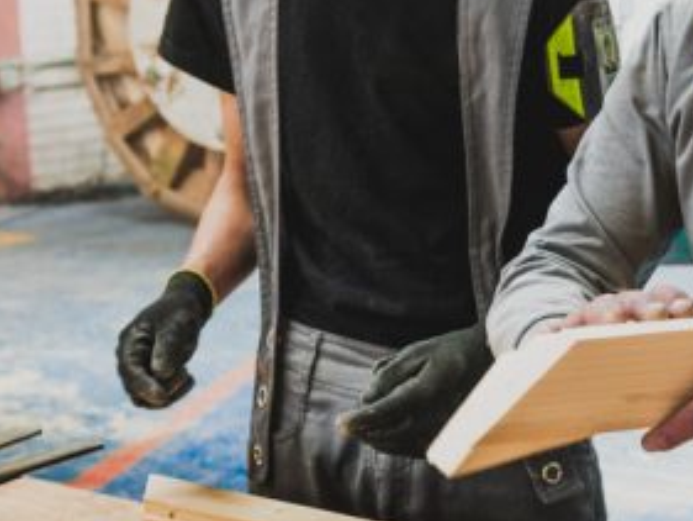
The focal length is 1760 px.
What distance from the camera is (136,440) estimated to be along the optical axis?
568 centimetres

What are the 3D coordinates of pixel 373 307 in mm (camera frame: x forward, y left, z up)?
(2318, -36, -61)

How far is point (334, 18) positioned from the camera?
2.34 m

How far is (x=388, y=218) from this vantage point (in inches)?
91.1

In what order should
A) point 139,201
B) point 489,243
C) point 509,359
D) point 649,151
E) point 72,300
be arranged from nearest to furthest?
point 509,359
point 649,151
point 489,243
point 72,300
point 139,201

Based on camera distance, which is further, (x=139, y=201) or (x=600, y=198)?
(x=139, y=201)

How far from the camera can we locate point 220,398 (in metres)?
6.09

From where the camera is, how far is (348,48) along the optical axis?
2325mm

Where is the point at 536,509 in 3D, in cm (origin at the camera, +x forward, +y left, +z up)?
(226, -24, -32)

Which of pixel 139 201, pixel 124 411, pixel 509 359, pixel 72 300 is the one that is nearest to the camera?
pixel 509 359

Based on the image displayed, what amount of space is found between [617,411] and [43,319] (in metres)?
6.08

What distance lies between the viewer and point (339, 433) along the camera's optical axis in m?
2.35

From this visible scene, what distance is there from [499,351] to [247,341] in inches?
206

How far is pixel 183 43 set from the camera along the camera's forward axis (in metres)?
2.56

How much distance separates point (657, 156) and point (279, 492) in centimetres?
86

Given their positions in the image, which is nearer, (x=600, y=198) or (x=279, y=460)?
(x=600, y=198)

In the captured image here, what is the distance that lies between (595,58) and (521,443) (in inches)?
36.4

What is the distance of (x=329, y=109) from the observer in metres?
2.34

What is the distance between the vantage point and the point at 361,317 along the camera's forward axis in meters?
2.34

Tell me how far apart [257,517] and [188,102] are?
6.95m

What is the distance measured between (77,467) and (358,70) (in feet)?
11.1

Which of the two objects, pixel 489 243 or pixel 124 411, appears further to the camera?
pixel 124 411

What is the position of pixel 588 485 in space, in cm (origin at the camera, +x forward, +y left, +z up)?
(230, -32, -29)
